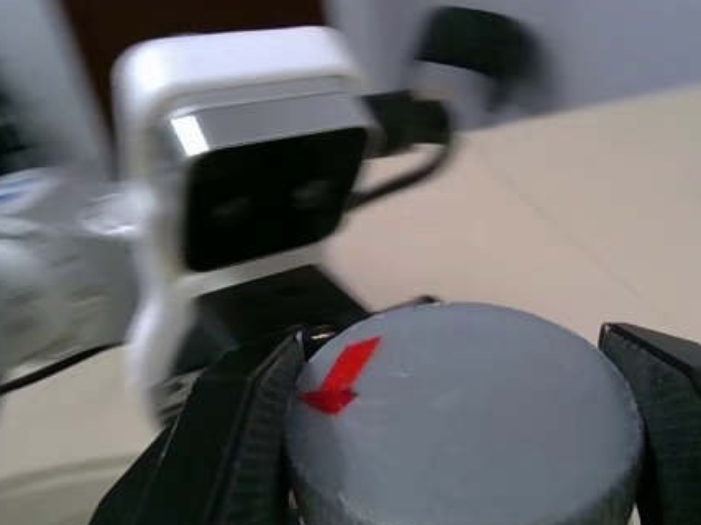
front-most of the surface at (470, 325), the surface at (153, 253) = surface at (470, 325)
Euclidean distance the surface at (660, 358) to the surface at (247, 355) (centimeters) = 5.3
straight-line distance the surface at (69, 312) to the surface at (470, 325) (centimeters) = 16.2
